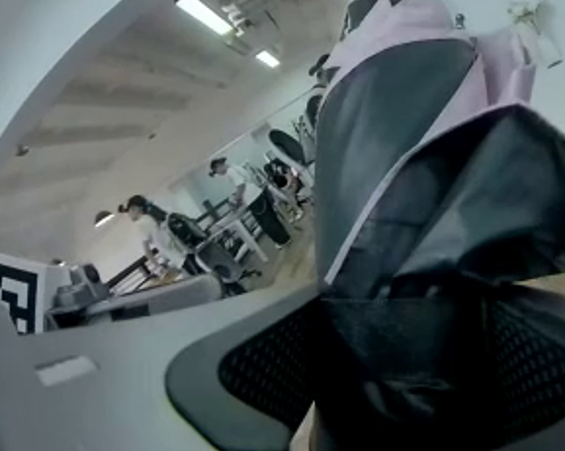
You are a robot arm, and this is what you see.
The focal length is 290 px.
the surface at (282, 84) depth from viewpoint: 15.3 feet
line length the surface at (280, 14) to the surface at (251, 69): 3.8 feet
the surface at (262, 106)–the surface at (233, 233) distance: 6.9 feet
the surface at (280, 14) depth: 12.2 feet
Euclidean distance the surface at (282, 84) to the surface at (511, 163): 16.8 feet
